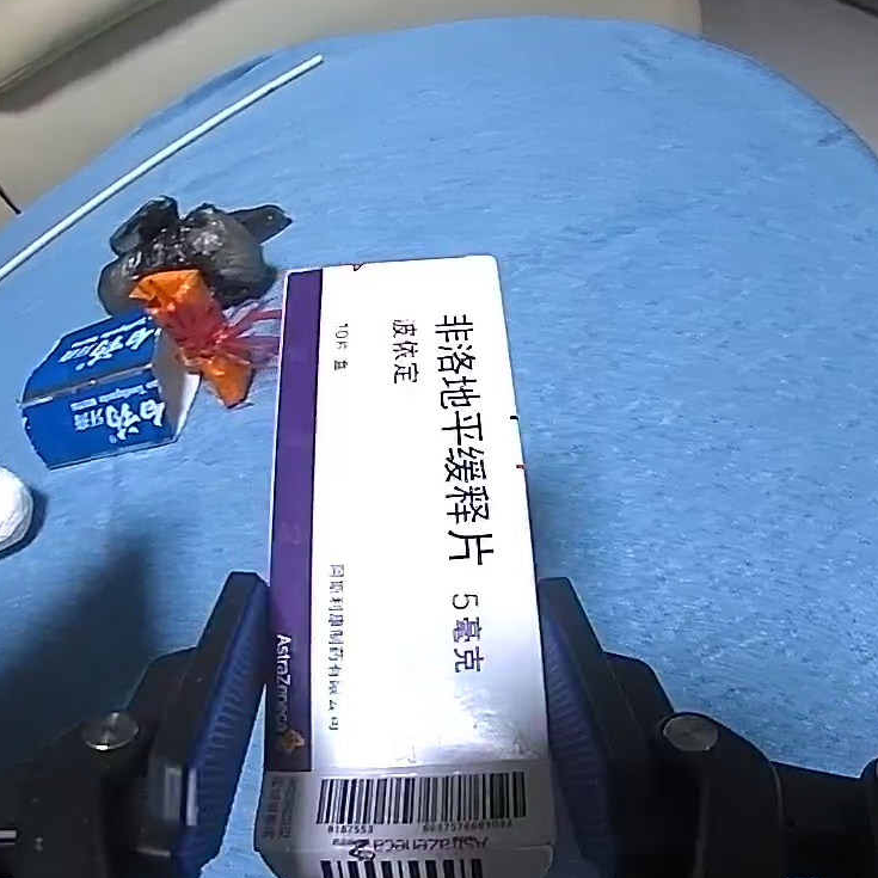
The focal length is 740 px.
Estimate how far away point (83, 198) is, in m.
0.688
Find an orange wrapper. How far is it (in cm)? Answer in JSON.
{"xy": [175, 301], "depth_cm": 31.3}
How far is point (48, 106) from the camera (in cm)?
76.4
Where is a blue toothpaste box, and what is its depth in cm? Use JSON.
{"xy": [115, 387], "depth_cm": 34.3}
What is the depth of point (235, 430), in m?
0.339
